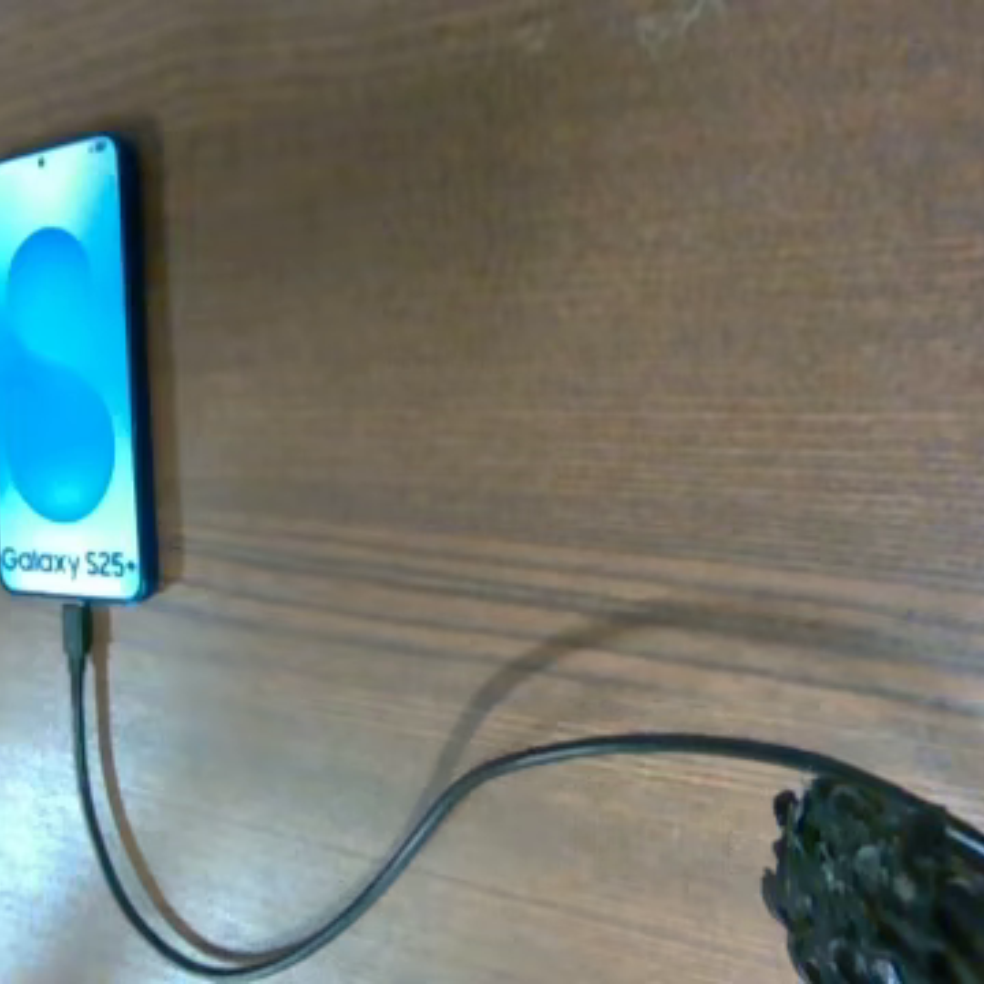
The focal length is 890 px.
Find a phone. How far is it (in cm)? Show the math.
Pixel: (58, 195)
Opposite edges: (53, 145), (75, 595)
Size in the image = √((75 - 53)² + (595 - 145)²) = 451 px
Actual size ≈ 15.7 cm
Depth = focal length × actual size / size in the image = 890 × 15.7 / 451 = 31.0 cm
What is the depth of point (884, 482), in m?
0.206
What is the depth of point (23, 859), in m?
0.351
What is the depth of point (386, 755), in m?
0.272
